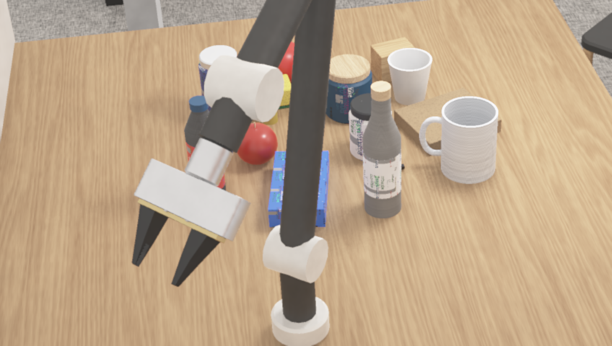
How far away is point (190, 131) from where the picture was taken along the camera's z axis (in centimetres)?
195.9

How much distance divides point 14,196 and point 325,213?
1.743 feet

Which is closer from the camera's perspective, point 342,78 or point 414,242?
point 414,242

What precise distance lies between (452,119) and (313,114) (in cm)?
52.4

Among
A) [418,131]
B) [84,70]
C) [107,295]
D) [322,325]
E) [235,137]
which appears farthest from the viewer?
[84,70]

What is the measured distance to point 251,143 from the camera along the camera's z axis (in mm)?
2060

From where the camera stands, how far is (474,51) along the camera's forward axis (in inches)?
93.32

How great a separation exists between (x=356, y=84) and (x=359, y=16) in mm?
401

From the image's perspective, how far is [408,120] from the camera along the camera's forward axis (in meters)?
2.143

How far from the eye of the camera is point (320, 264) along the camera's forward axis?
5.528ft

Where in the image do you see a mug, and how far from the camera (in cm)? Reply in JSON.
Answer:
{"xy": [465, 143], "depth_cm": 198.5}

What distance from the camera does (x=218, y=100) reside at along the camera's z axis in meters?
1.378

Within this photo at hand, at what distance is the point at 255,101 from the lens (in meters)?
1.354

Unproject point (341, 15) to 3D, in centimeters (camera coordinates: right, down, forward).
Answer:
(7.2, -32.2, 251.1)

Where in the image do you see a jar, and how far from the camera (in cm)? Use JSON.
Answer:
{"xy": [346, 84], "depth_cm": 214.0}

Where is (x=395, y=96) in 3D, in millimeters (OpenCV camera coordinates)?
(164, -139, 2237)

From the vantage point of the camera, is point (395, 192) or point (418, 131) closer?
point (395, 192)

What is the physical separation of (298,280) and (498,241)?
0.383m

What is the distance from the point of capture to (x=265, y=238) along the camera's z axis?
1.941m
